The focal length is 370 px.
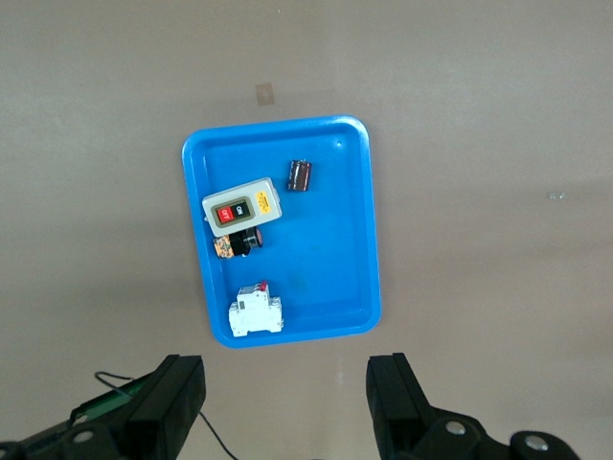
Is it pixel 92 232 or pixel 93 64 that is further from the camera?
pixel 92 232

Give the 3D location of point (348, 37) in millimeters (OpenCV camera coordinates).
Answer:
(54, -276, 520)

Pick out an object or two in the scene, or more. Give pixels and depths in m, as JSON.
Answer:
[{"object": "blue tray", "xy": [340, 241], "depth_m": 0.580}]

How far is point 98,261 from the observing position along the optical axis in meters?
0.570

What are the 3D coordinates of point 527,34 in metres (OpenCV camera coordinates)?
(0.313, -0.288, 0.529)

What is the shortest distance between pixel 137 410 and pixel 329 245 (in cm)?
46.9

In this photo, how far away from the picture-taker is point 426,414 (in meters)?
0.116

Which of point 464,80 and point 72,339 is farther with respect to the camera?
point 72,339

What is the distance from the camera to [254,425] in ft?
2.106

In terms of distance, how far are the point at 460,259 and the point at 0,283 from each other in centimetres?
72.2

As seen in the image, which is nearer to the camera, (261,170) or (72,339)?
(261,170)

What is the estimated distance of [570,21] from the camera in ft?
1.733

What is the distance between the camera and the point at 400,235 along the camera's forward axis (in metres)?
0.584

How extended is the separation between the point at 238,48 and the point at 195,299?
0.380 m

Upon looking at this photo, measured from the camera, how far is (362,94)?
537 millimetres

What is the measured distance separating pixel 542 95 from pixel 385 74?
0.240m

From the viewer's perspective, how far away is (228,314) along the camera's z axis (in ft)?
1.900

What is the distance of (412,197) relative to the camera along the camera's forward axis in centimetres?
57.2
